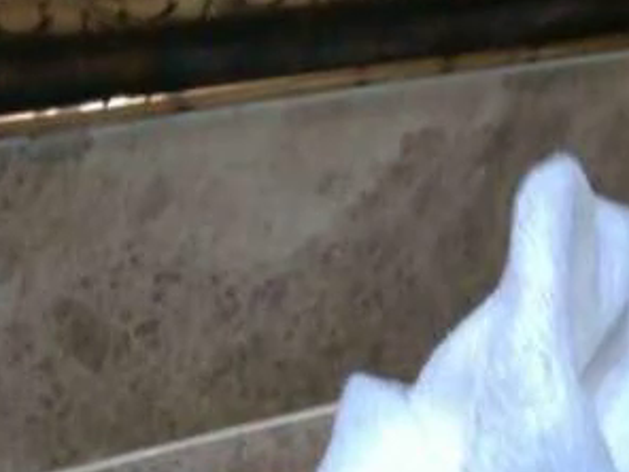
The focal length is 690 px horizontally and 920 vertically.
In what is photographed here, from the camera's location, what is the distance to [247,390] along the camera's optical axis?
12.68 inches

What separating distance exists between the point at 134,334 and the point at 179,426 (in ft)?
0.140

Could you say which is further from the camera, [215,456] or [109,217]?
[215,456]

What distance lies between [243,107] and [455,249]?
0.100 meters

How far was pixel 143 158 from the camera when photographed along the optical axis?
0.907ft

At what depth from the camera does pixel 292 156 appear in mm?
280

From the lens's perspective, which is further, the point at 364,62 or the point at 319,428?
the point at 319,428

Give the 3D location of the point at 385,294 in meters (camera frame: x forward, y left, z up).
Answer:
(0.308, -0.032, -0.019)

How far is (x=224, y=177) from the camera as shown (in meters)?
0.281

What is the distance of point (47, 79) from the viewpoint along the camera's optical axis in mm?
264

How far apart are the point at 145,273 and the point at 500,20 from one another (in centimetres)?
15.7

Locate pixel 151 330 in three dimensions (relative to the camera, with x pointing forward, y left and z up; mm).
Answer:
(304, 65, -30)

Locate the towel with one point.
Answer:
(589, 434)

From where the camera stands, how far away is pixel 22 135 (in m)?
0.271

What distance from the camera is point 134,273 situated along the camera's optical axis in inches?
11.54

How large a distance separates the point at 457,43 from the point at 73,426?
0.203m

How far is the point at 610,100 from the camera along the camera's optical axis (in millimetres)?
282
